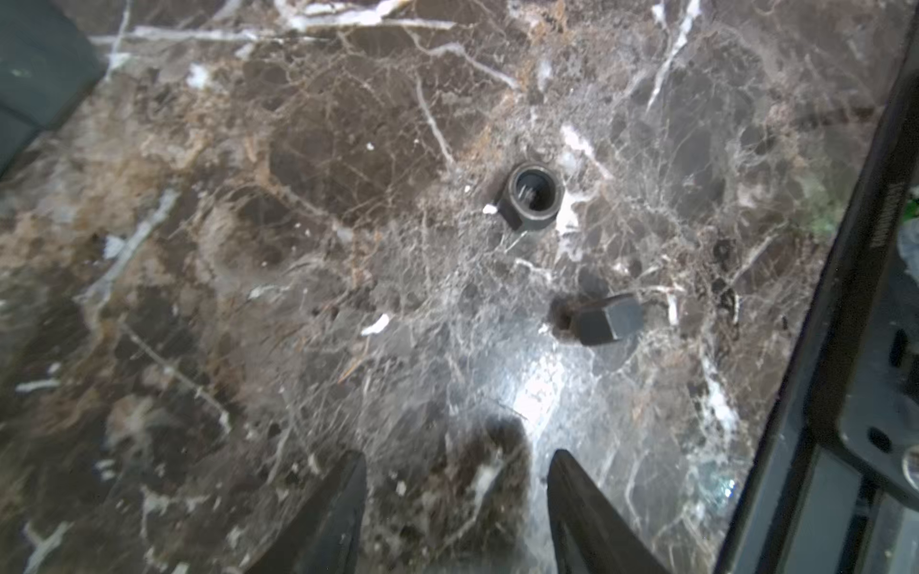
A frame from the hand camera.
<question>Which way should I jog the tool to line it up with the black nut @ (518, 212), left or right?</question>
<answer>Right.</answer>
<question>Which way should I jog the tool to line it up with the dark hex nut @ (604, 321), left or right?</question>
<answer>Right.</answer>
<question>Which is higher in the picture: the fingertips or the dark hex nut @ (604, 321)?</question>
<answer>The dark hex nut @ (604, 321).</answer>
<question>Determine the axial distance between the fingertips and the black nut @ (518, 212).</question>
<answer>0.048 m.</answer>
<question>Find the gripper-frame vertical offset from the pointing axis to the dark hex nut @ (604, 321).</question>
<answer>Up by 0.033 m.</answer>
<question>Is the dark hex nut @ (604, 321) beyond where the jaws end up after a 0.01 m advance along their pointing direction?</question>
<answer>Yes.</answer>
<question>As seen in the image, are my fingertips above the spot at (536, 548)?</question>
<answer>Yes.</answer>
